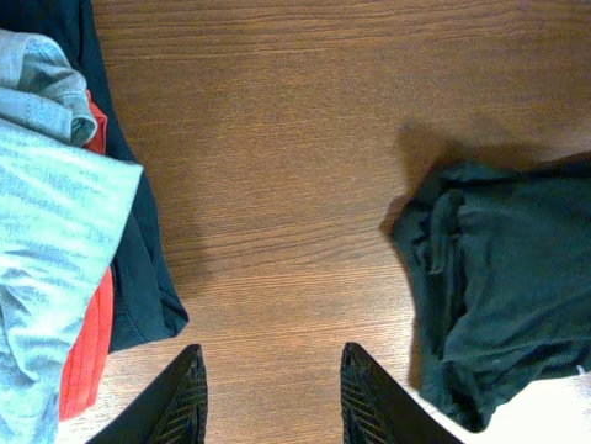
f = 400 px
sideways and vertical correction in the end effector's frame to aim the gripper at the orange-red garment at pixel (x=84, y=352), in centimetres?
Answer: 13.0cm to the left; 12.4cm down.
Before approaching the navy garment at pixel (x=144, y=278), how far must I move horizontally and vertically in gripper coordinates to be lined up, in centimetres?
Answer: 9.5cm to the left; 9.1cm down.
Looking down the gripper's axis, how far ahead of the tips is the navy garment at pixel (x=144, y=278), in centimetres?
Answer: Around 17.1cm.
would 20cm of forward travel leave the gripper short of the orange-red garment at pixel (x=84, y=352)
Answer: Nope.
